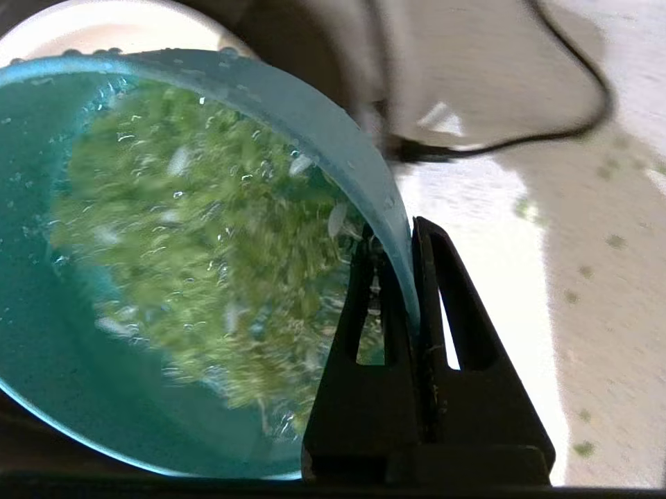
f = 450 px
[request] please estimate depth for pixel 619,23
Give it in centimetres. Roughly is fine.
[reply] 30 centimetres
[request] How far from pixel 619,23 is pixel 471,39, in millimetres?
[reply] 105 millimetres
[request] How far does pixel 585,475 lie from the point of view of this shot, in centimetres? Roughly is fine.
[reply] 33 centimetres
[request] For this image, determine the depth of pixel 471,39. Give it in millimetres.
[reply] 322 millimetres
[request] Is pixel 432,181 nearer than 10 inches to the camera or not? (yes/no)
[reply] no
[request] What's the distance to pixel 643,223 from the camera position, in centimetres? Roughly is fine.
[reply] 31 centimetres
